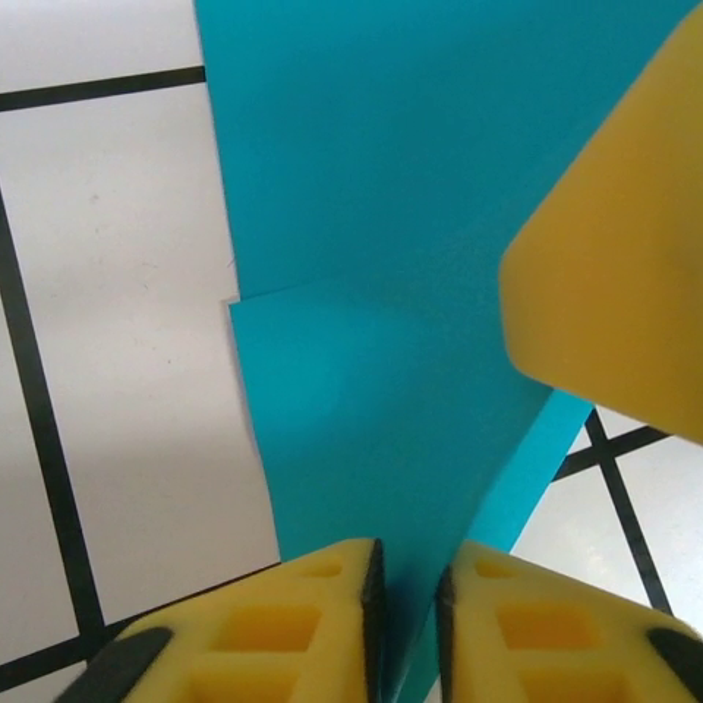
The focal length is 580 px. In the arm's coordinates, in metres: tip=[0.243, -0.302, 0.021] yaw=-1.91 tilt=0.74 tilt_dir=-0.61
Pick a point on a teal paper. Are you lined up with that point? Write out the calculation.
Teal paper: at (362, 191)
Where the gripper would land if it went straight down: (399, 561)
Offset right in the picture ≈ -0.008 m
Offset up in the picture ≈ 0.073 m
Picture right, in the arm's axes = (cos(yaw), sin(yaw)) = (cos(-1.91), sin(-1.91)) = (-0.333, -0.943)
Picture up, in the arm's axes = (-sin(yaw), cos(yaw)) = (0.943, -0.333)
Move = offset right × picture right + offset up × picture up = -0.008 × (-0.333, -0.943) + 0.073 × (0.943, -0.333) = (0.072, -0.017) m
New position = tip + move = (0.243, -0.302) + (0.072, -0.017) = (0.315, -0.319) m
Distance to move = √(0.072² + (-0.017)²) = 0.074 m
Lined up (within 0.02 m)? 0.074 ≥ 0.02, so no
